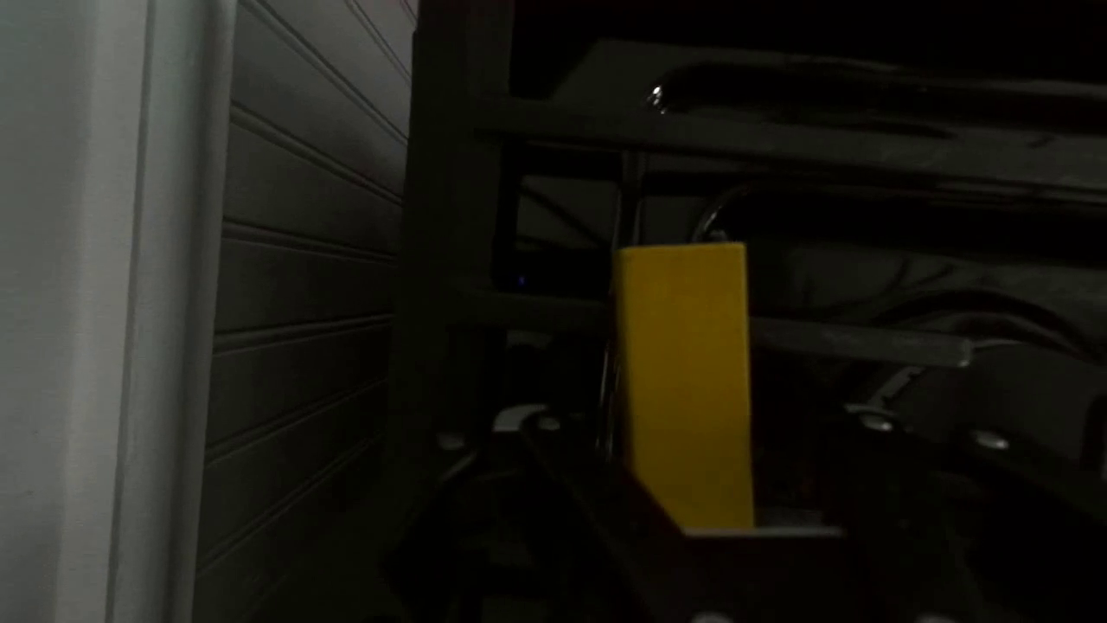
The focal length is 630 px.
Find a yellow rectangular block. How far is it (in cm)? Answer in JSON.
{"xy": [681, 312], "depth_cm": 13.9}
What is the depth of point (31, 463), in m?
0.177
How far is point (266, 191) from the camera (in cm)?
27.4
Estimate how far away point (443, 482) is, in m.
0.105
